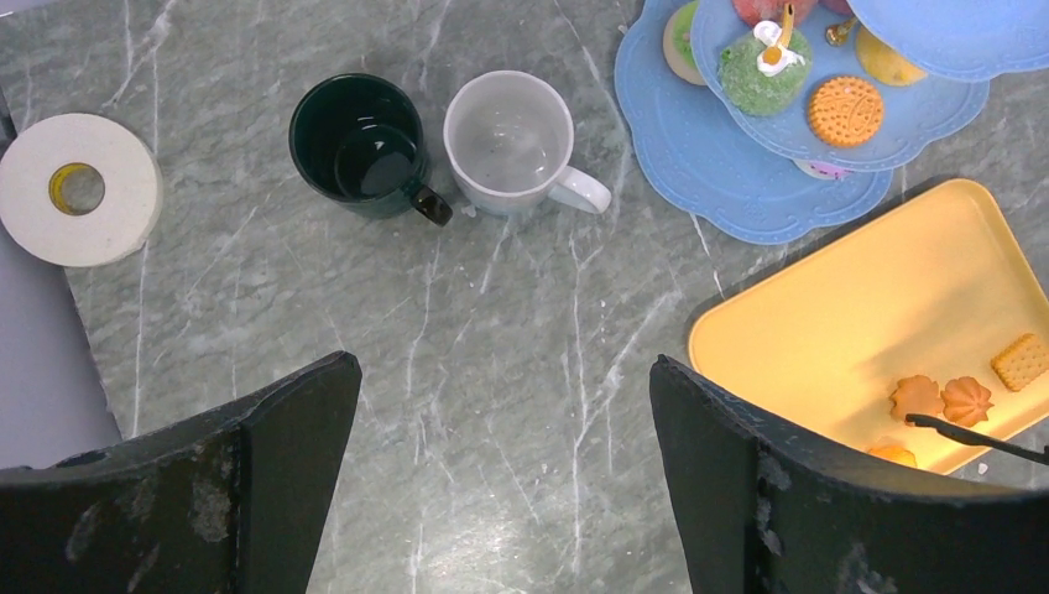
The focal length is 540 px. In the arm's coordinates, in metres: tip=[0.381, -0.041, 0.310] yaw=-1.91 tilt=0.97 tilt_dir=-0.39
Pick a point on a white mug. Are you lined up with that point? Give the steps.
White mug: at (507, 120)
Going straight down, the gripper lands at: (493, 350)
Gap right in the picture ≈ 0.009 m
Gap up in the picture ≈ 0.177 m
Picture right, in the arm's axes = (cos(yaw), sin(yaw)) = (cos(-1.91), sin(-1.91)) = (-0.333, -0.943)
Picture up, in the arm's axes = (-sin(yaw), cos(yaw)) = (0.943, -0.333)
Move = gap right * picture right + gap up * picture up = 0.009 * (-0.333, -0.943) + 0.177 * (0.943, -0.333) = (0.164, -0.067) m
Goal = tip + move = (0.381, -0.041) + (0.164, -0.067) = (0.545, -0.108) m
Distance to move = sqrt(0.164^2 + (-0.067)^2) = 0.177 m
Lined up (within 0.02 m)? 0.177 >= 0.02, so no
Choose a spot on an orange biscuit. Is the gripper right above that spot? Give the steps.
Orange biscuit: at (846, 105)
Going straight down, the gripper lands at: (493, 350)
Gap right in the picture ≈ 0.229 m
Gap up in the picture ≈ 0.162 m
Picture right, in the arm's axes = (cos(yaw), sin(yaw)) = (cos(-1.91), sin(-1.91)) = (-0.333, -0.943)
Picture up, in the arm's axes = (-sin(yaw), cos(yaw)) = (0.943, -0.333)
Move = gap right * picture right + gap up * picture up = 0.229 * (-0.333, -0.943) + 0.162 * (0.943, -0.333) = (0.077, -0.270) m
Goal = tip + move = (0.381, -0.041) + (0.077, -0.270) = (0.458, -0.311) m
Distance to move = sqrt(0.077^2 + (-0.270)^2) = 0.281 m
Lined up (within 0.02 m)? 0.281 >= 0.02, so no
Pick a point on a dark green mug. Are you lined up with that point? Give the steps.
Dark green mug: at (355, 135)
Going straight down, the gripper lands at: (493, 350)
Gap right in the picture ≈ -0.110 m
Gap up in the picture ≈ 0.166 m
Picture right, in the arm's axes = (cos(yaw), sin(yaw)) = (cos(-1.91), sin(-1.91)) = (-0.333, -0.943)
Picture up, in the arm's axes = (-sin(yaw), cos(yaw)) = (0.943, -0.333)
Move = gap right * picture right + gap up * picture up = -0.110 * (-0.333, -0.943) + 0.166 * (0.943, -0.333) = (0.193, 0.048) m
Goal = tip + move = (0.381, -0.041) + (0.193, 0.048) = (0.574, 0.007) m
Distance to move = sqrt(0.193^2 + 0.048^2) = 0.199 m
Lined up (within 0.02 m)? 0.199 >= 0.02, so no
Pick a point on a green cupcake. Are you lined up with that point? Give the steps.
Green cupcake: at (758, 93)
Going straight down, the gripper lands at: (493, 350)
Gap right in the picture ≈ 0.166 m
Gap up in the picture ≈ 0.166 m
Picture right, in the arm's axes = (cos(yaw), sin(yaw)) = (cos(-1.91), sin(-1.91)) = (-0.333, -0.943)
Picture up, in the arm's axes = (-sin(yaw), cos(yaw)) = (0.943, -0.333)
Move = gap right * picture right + gap up * picture up = 0.166 * (-0.333, -0.943) + 0.166 * (0.943, -0.333) = (0.101, -0.212) m
Goal = tip + move = (0.381, -0.041) + (0.101, -0.212) = (0.482, -0.253) m
Distance to move = sqrt(0.101^2 + (-0.212)^2) = 0.235 m
Lined up (within 0.02 m)? 0.235 >= 0.02, so no
